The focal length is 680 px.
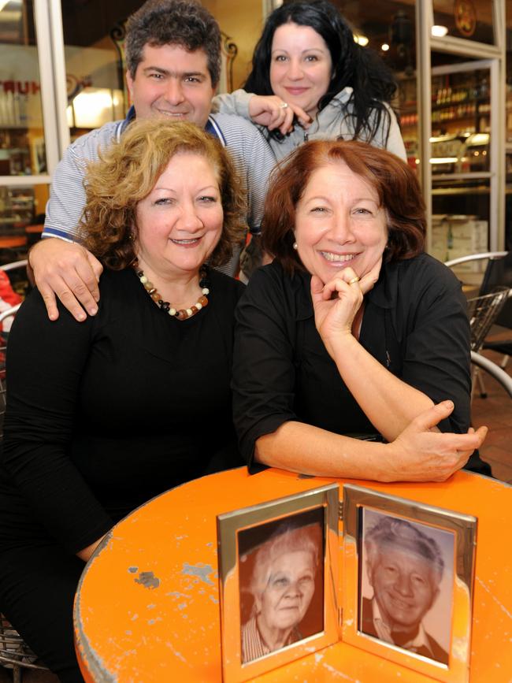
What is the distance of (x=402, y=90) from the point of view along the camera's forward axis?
19.4 feet

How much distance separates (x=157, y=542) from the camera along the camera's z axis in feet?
3.88

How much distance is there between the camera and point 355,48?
2438mm

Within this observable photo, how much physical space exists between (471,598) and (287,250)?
1152mm

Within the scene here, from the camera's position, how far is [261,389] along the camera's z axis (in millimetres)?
1551

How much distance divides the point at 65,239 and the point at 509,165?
6.19 m

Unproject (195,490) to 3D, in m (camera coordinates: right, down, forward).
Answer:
(-0.12, 0.31, 1.39)

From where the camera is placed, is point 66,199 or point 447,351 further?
point 66,199

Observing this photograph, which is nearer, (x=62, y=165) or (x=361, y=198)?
(x=361, y=198)

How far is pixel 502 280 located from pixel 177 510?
2.85m

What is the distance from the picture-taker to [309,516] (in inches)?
34.9

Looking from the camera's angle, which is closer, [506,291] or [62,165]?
[62,165]

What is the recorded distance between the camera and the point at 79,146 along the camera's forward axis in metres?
2.20

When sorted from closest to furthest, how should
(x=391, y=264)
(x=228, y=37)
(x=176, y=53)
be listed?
(x=391, y=264), (x=176, y=53), (x=228, y=37)

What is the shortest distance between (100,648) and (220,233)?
1125 mm

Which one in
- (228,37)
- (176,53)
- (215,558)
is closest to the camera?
(215,558)

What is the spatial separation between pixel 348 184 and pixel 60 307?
76 cm

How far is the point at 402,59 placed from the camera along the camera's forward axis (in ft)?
18.9

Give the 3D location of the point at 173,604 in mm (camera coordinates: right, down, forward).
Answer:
(-122, 391, 1007)

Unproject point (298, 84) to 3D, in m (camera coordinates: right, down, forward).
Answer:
(0.15, -0.92, 2.43)

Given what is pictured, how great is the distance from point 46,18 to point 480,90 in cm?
453

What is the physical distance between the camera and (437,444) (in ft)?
4.38

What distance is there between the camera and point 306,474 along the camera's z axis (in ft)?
4.72
